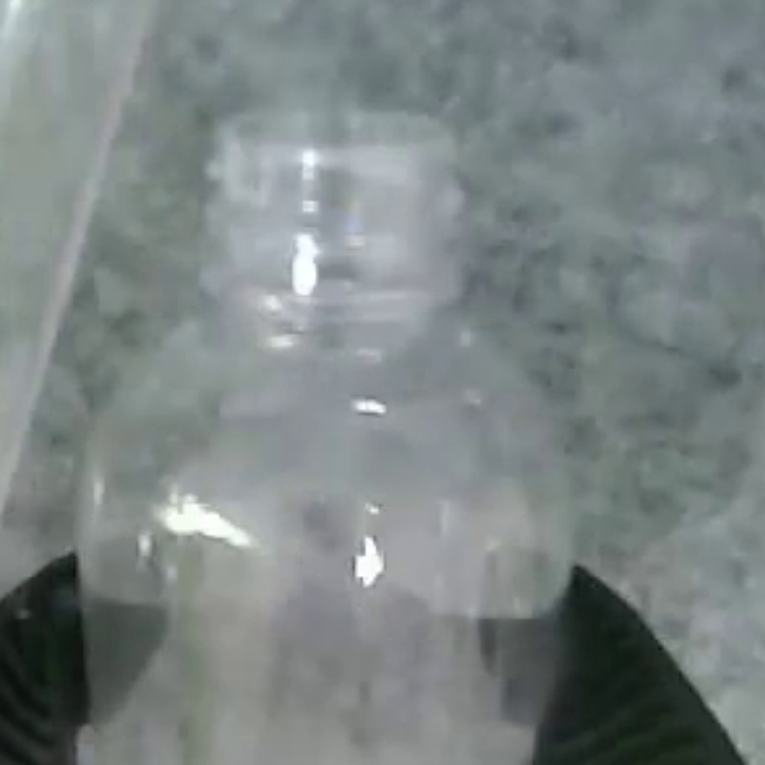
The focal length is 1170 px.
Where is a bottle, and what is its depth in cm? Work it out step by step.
Position in the image: (325, 533)
Opposite edges: (82, 562), (567, 562)
Size in pixels = 567 - 82 = 485 px
Physical size ≈ 4.8 cm
Distance = focal length * physical size / size in pixels = 1170 * 4.8 / 485 = 11.6 cm
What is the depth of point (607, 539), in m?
0.123
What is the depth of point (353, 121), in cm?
10.7
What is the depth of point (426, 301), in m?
0.108
